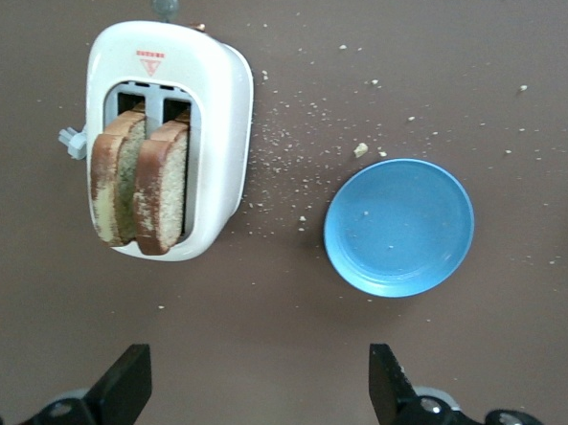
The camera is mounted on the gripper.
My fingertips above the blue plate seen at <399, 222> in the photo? no
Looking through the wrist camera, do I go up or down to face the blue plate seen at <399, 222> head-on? up
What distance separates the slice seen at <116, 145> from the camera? about 0.276 m
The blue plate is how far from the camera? about 0.508 m
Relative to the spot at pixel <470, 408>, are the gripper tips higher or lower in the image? higher
